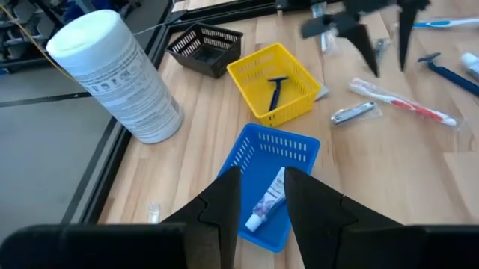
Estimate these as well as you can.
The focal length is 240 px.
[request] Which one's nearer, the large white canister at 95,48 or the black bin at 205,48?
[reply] large white canister
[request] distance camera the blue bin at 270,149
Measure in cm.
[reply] 38.4
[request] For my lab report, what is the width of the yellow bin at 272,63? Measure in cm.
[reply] 12.4
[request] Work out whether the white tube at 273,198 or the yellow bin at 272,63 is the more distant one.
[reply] yellow bin
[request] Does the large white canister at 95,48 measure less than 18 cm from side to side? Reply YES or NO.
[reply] YES
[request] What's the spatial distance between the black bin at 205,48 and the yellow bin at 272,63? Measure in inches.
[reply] 8.4
